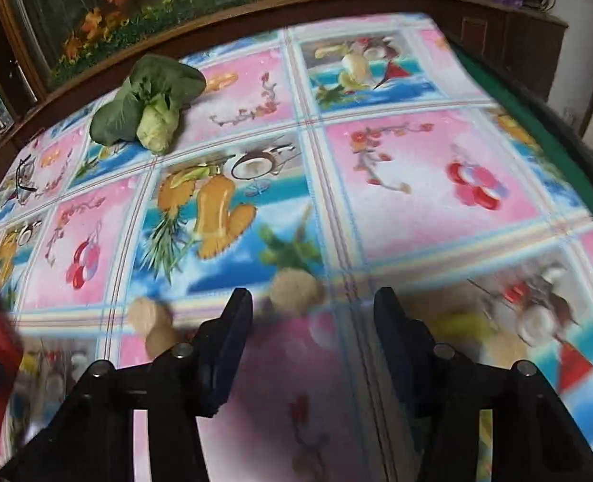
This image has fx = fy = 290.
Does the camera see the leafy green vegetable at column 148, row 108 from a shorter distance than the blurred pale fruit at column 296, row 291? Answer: No.
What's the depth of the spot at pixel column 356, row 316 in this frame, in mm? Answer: 126 millimetres.
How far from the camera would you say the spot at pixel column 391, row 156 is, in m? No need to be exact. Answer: 0.18 metres.
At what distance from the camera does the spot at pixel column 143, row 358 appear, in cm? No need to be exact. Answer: 13 centimetres.
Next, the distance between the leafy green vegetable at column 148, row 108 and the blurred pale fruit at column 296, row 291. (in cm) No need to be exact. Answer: 20 centimetres.
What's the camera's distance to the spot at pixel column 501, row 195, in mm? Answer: 146 millimetres.
